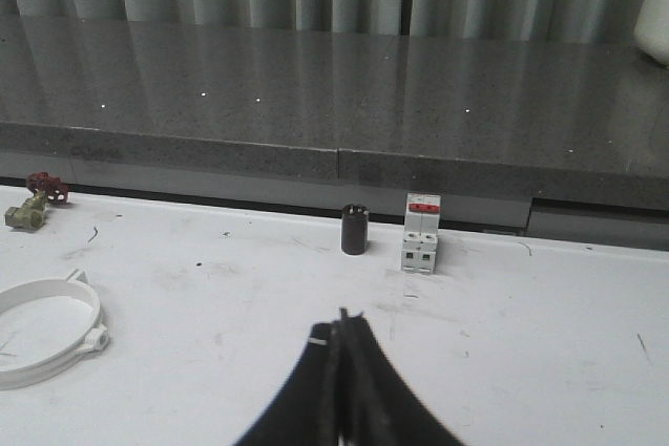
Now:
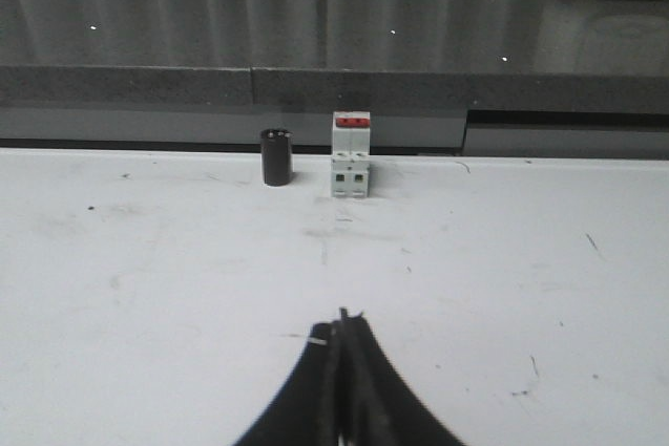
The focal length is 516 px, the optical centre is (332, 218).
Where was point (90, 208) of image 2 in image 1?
[198, 264]
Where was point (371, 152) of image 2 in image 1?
[440, 227]
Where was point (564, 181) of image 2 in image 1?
[621, 271]
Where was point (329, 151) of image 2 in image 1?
[401, 223]
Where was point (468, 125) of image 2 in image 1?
[533, 208]
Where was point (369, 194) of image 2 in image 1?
[434, 271]
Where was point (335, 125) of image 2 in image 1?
[408, 209]
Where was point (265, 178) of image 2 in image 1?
[343, 247]
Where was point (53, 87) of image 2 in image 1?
[171, 154]
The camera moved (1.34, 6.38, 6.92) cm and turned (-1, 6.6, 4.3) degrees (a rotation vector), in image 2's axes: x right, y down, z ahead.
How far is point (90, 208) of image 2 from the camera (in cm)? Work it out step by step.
Match in image 1: (198, 264)
Lens distortion: small
With the camera's turn undone = (198, 264) rotated by (1, -6.6, -4.3) degrees = (136, 269)
Parallax in y = 269 - 208 = 61 px
Pixels from centre = 269 - 218 = 51 px
Depth = (focal length * move down - pixels from centre * move ahead) / parallax = (516 * 6.38 - 51 * 6.92) / 61 = (3292.08 - 352.92) / 61 = 2939.16 / 61 = 48.2 cm
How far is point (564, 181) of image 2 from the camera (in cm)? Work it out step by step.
Match in image 1: (621, 271)
Lens distortion: small
With the camera's turn undone = (621, 271) rotated by (1, -6.6, -4.3) degrees = (550, 241)
Parallax in y = 241 - 181 = 60 px
Pixels from centre = 241 - 218 = 23 px
Depth = (focal length * move down - pixels from centre * move ahead) / parallax = (516 * 6.38 - 23 * 6.92) / 60 = (3292.08 - 159.16) / 60 = 3132.92 / 60 = 52.2 cm
